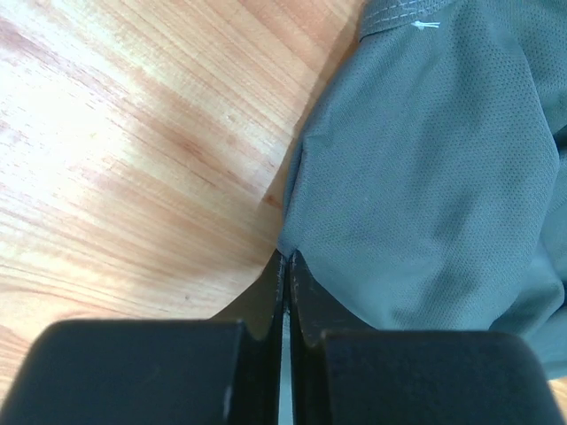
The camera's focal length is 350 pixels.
Prompt: Which is farther from the spot the photo was taken from, the spot at pixel 402,173 or the spot at pixel 28,206?
(A) the spot at pixel 28,206
(B) the spot at pixel 402,173
Response: B

Prompt: Is the spot at pixel 449,121 at a shallower depth than the spot at pixel 138,125?
(A) Yes
(B) No
Response: B

Prompt: I'd like the distance from the camera to the spot at pixel 478,21.
(A) 6.7 cm
(B) 3.5 cm
(C) 12.9 cm
(D) 1.8 cm
Response: C

Prompt: What's the z-distance of the spot at pixel 48,178 from the camera?
(A) 7.1 cm
(B) 17.1 cm
(C) 11.1 cm
(D) 4.6 cm
Response: C

